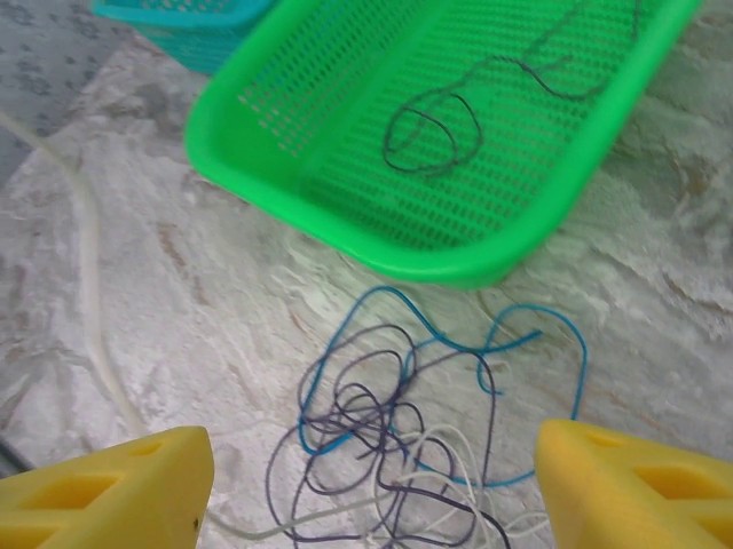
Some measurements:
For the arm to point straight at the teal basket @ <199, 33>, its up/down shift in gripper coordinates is 0.098 meters up.
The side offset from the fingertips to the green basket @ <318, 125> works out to 0.041 meters left.
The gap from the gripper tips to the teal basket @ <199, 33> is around 0.409 meters.
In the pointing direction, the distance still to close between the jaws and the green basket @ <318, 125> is 0.327 meters.
